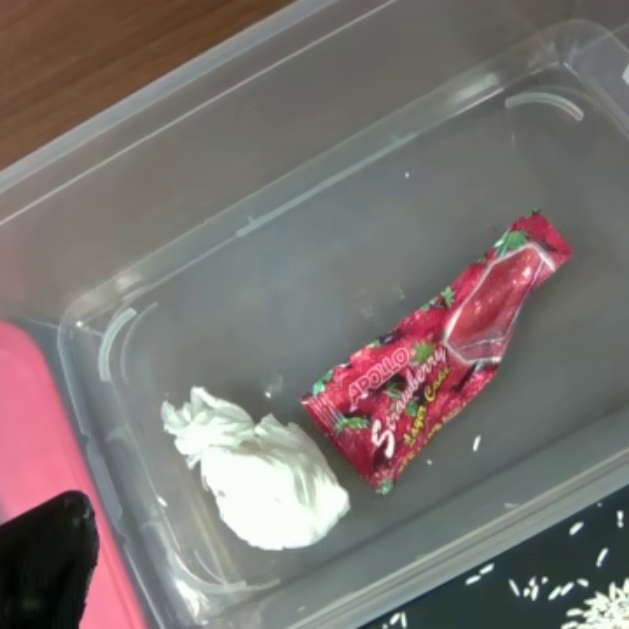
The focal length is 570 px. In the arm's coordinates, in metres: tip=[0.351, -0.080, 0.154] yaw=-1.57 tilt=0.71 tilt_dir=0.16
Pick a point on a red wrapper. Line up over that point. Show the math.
Red wrapper: pixel (390, 395)
Spot straight below the gripper: (417, 488)
Gap right in the image ≈ -0.010 m
Gap up in the image ≈ 0.039 m
Image right, in the arm's axes = (cos(yaw), sin(yaw)) = (cos(-1.57), sin(-1.57)) = (0.001, -1.000)
Image up, in the arm's axes = (-sin(yaw), cos(yaw)) = (1.000, 0.001)
Move = gap right × image right + gap up × image up = -0.010 × (0.001, -1.000) + 0.039 × (1.000, 0.001) = (0.039, 0.010) m
Target = tip + move = (0.351, -0.080) + (0.039, 0.010) = (0.390, -0.070) m
Length of the move = √(0.039² + 0.010²) = 0.040 m
Already lined up (within 0.02 m)? 0.040 ≥ 0.02, so no
